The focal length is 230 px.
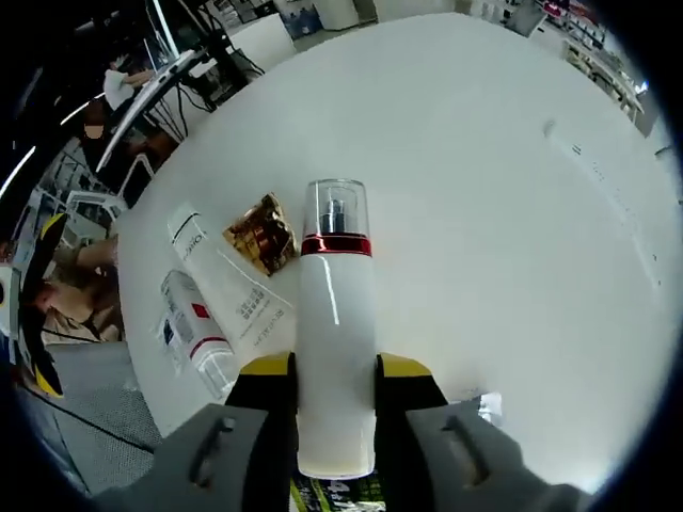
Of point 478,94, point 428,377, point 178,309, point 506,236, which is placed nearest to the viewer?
point 428,377

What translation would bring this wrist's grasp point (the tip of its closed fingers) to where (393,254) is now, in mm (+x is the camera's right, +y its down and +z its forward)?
(24, -56, 18)

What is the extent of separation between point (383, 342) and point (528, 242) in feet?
0.416

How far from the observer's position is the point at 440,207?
14.6cm

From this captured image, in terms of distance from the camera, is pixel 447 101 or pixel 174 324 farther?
pixel 447 101

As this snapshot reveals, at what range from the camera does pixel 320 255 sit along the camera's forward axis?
0.104 m

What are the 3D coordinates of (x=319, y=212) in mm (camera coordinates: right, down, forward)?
(-10, -21, 109)

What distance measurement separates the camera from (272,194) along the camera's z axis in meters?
0.184

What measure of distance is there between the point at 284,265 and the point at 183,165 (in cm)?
27.2

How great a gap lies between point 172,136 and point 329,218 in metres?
1.910

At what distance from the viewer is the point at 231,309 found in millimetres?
141

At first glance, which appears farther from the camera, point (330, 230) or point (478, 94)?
point (478, 94)

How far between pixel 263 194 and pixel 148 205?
0.268 m

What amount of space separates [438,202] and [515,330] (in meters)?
0.105

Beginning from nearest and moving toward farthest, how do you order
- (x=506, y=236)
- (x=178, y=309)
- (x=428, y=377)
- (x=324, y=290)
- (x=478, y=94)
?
(x=428, y=377) → (x=324, y=290) → (x=506, y=236) → (x=178, y=309) → (x=478, y=94)

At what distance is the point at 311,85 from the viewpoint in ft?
0.794

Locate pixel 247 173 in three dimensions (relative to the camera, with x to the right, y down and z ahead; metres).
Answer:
(-0.096, -0.086, 0.211)

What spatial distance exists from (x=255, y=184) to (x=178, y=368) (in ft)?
0.672

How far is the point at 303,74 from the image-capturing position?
26.3 centimetres

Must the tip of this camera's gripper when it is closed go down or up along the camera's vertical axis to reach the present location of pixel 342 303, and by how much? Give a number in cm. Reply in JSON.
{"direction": "up", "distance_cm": 3.4}

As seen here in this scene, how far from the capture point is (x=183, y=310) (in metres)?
0.145

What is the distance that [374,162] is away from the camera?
0.172 metres

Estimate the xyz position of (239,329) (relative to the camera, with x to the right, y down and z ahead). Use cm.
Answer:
(-6.8, 5.0, 13.8)

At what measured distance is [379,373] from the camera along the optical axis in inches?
3.43

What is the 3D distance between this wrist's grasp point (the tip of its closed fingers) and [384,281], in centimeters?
4.5

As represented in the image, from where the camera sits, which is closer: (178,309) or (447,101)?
(178,309)

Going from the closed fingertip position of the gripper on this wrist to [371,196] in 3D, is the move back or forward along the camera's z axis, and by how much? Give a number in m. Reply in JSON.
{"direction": "forward", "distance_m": 0.035}
